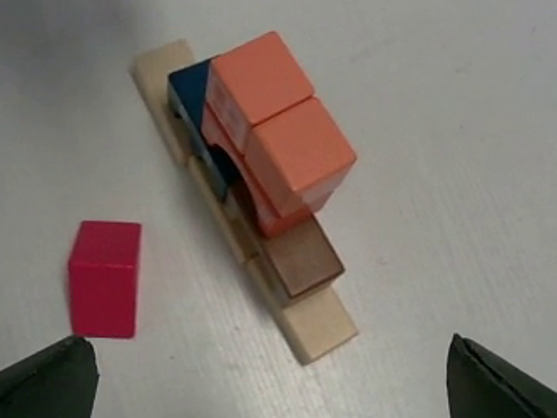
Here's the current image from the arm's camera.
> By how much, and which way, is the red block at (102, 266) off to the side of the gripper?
8.1 centimeters to the left
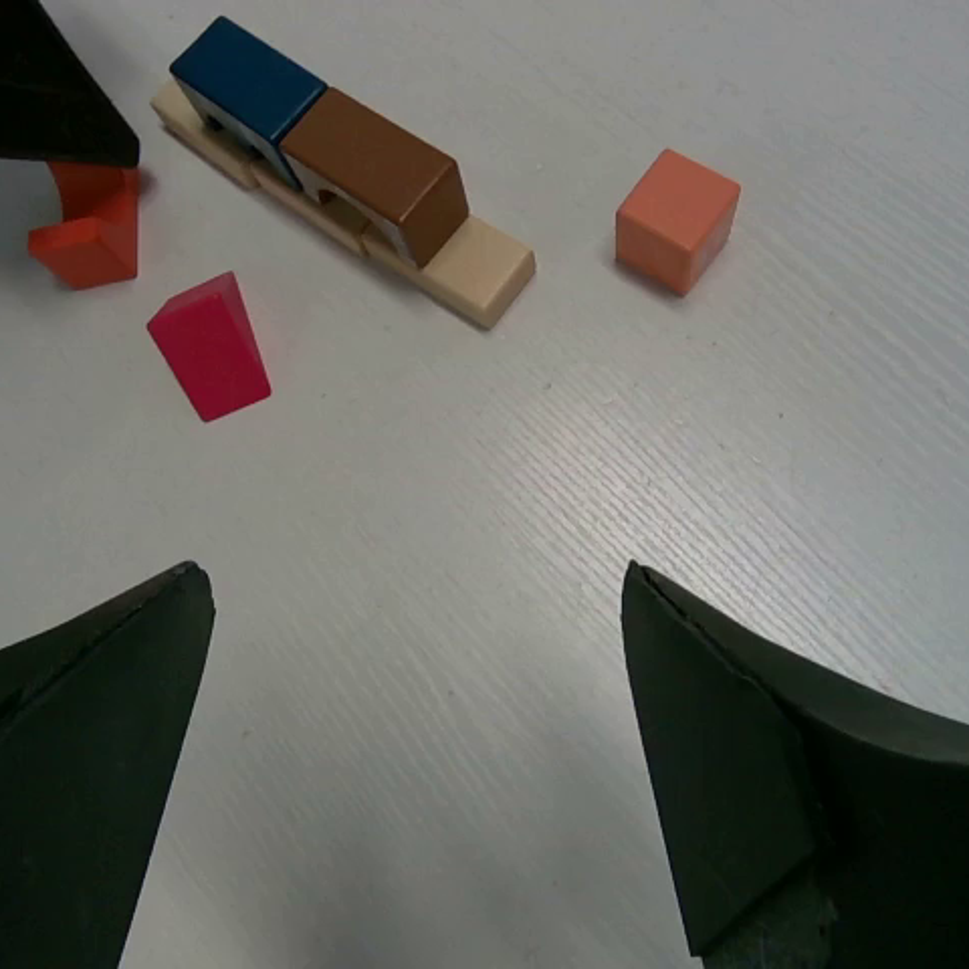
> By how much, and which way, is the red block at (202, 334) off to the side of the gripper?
8.3 centimeters to the left
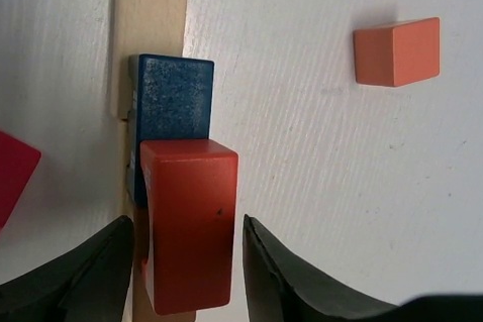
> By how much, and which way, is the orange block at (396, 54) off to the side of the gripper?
10.1 centimeters to the right
